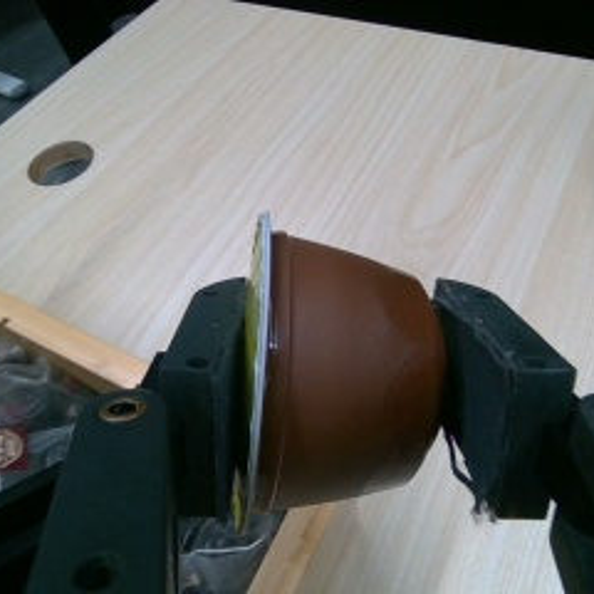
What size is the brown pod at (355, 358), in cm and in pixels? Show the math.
Actual span: about 4.1 cm
Opposite edges: (347, 495), (361, 258)
Span in the image = sqrt((361 - 347)^2 + (495 - 258)^2) = 237 px
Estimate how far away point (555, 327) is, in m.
0.273
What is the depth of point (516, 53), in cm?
42.5
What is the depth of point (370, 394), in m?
0.084
